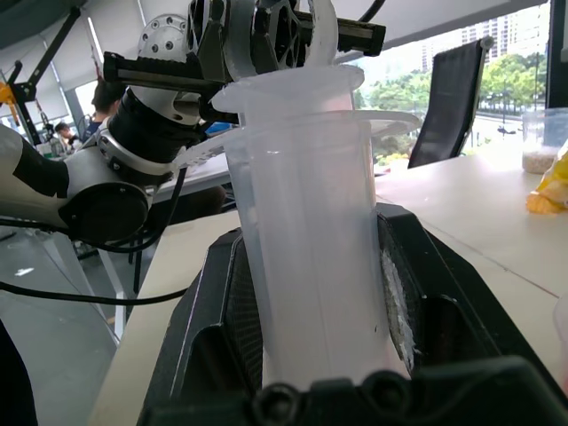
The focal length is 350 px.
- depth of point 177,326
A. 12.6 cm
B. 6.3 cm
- B
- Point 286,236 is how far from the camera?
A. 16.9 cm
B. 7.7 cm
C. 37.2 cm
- B
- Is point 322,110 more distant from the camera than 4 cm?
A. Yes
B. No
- A
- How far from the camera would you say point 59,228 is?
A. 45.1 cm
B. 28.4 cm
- B
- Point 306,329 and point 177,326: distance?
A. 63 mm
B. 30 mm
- B
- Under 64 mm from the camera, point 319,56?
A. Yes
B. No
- B
